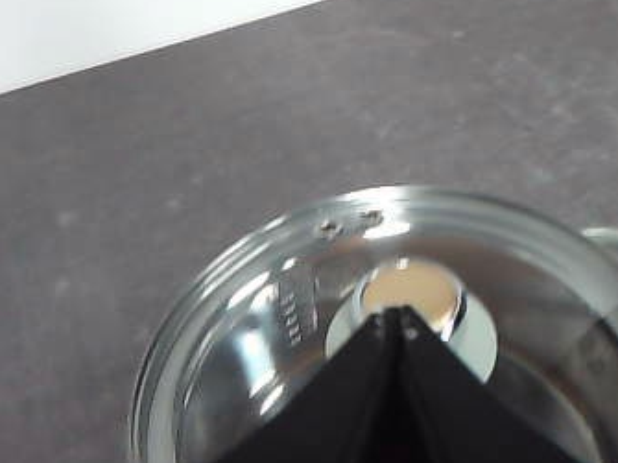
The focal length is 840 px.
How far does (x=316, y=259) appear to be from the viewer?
1.424 feet

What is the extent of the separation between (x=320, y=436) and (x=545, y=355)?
375 mm

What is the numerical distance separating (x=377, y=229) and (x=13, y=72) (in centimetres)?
49.2

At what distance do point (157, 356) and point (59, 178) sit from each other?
35.3cm

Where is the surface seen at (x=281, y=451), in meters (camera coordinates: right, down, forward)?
(-0.003, 0.023, 0.089)

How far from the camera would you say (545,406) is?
446 mm

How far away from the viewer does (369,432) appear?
0.325 ft

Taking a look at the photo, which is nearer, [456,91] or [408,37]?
[456,91]

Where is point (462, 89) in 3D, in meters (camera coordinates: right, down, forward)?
(0.137, -0.127, 0.734)

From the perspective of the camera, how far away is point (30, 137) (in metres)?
0.749

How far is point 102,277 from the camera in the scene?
622 millimetres

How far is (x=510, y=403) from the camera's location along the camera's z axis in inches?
17.70

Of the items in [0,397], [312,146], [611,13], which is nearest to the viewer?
[0,397]

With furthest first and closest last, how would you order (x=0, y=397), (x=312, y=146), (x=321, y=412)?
(x=312, y=146), (x=0, y=397), (x=321, y=412)

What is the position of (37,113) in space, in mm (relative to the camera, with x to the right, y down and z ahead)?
(-240, -107, 772)

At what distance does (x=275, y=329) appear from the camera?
437 mm

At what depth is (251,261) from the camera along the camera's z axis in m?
0.425

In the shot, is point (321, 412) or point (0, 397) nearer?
point (321, 412)

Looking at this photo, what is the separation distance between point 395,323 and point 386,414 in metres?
0.018

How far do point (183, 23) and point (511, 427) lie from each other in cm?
78.2

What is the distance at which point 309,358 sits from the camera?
0.452 m

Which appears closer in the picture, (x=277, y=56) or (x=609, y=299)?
(x=609, y=299)
